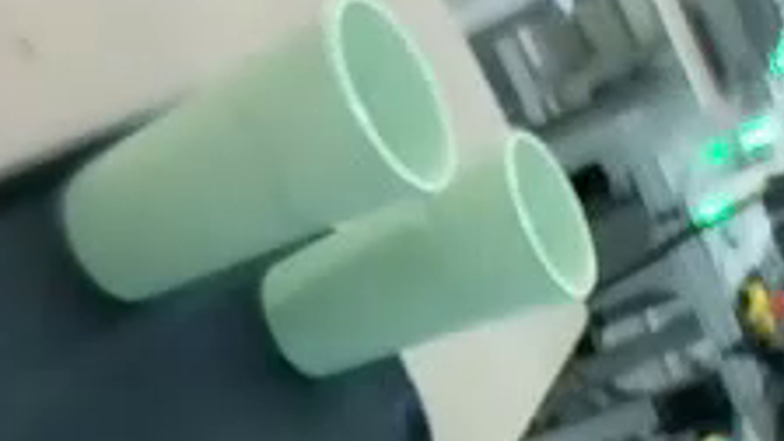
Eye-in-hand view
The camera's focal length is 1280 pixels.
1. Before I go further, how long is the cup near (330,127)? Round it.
approximately 17 cm
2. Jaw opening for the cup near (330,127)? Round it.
approximately 7 cm
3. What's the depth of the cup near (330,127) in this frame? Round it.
approximately 47 cm
